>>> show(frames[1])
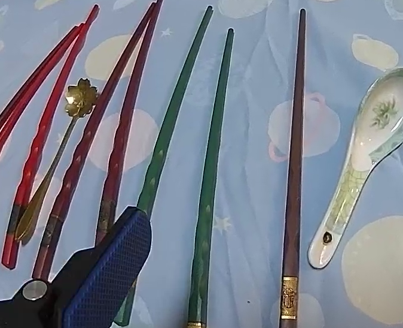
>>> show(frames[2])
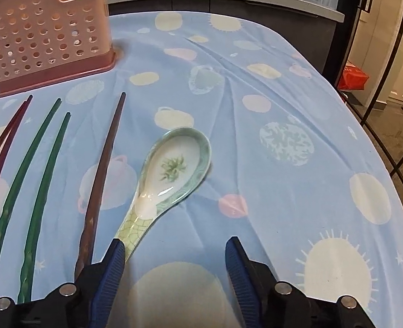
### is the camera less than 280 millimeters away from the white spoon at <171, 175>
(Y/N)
Y

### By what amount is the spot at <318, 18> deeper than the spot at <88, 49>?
443 millimeters

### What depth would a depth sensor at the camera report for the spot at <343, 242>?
137 millimeters

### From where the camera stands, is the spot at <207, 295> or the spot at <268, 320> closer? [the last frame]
the spot at <268, 320>

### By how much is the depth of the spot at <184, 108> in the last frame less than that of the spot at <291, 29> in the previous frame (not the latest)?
42 millimeters

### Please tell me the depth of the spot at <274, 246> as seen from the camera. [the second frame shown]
132 millimeters

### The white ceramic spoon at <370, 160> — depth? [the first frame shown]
185 millimeters

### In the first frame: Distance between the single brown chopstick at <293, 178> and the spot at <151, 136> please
91 millimeters

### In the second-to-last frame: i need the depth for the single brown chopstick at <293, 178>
192 millimeters

